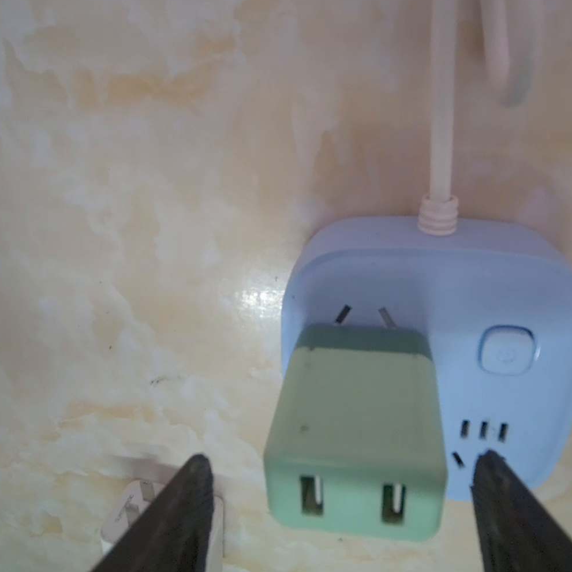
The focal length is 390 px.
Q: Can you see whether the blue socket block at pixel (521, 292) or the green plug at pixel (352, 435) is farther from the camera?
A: Seen from the camera, of the blue socket block at pixel (521, 292) and the green plug at pixel (352, 435) the further one is the blue socket block.
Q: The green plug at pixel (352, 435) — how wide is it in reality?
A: The green plug at pixel (352, 435) is approximately 39 mm in width.
